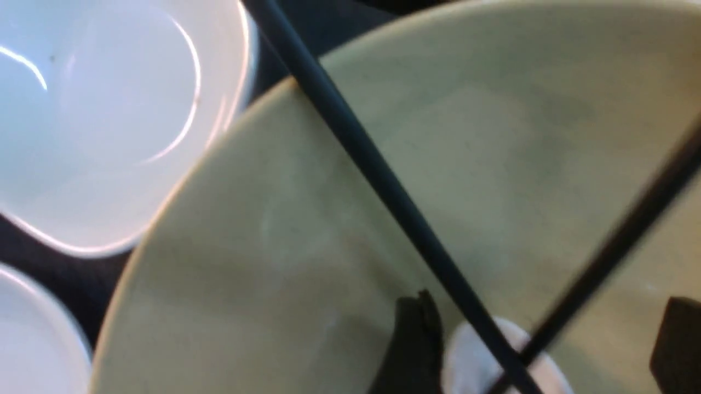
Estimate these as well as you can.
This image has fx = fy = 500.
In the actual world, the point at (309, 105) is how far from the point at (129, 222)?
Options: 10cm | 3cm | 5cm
10cm
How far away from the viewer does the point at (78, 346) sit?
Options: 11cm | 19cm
19cm
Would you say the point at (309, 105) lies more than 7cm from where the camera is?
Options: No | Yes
Yes
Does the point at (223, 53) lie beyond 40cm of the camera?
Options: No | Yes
No
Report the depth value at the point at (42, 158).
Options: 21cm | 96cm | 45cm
21cm
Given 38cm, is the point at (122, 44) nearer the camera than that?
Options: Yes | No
Yes
